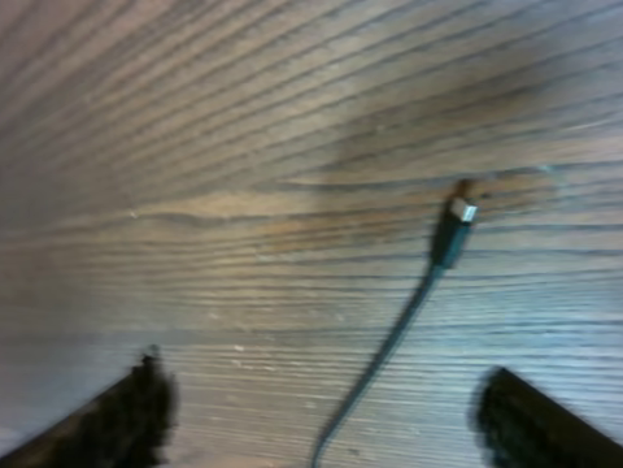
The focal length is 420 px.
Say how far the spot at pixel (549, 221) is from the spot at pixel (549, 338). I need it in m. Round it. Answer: roughly 0.05 meters
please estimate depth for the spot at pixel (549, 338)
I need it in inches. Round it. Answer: roughly 6 inches
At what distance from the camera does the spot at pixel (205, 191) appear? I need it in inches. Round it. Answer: roughly 8 inches
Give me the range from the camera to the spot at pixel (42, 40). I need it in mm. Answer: roughly 200 millimeters
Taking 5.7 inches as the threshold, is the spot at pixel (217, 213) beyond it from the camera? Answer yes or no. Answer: yes
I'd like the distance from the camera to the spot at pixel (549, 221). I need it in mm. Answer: roughly 146 millimeters
